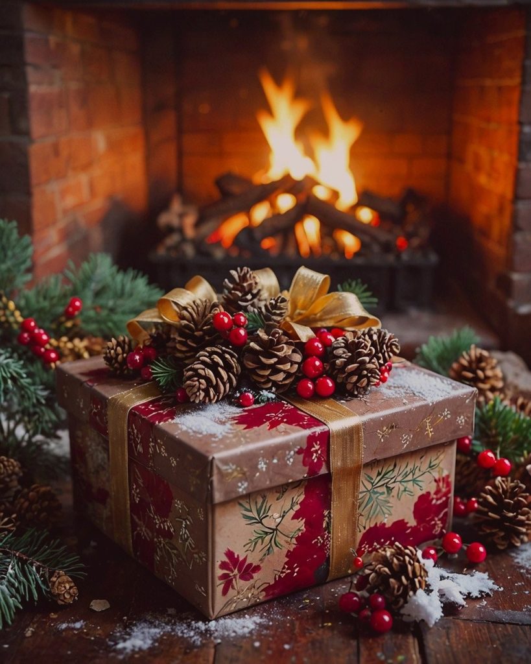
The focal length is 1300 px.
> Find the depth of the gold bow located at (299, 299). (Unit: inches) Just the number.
36.5
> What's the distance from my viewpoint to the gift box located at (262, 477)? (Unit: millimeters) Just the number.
803
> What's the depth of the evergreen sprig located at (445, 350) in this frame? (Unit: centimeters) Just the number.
106.9
